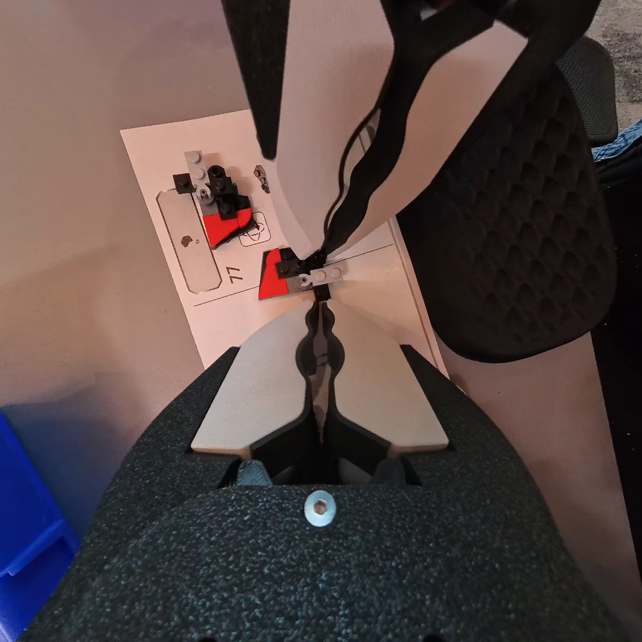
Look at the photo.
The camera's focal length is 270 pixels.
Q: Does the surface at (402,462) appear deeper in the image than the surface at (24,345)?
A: no
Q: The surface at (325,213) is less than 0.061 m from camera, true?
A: no
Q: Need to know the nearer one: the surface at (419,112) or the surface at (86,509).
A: the surface at (419,112)
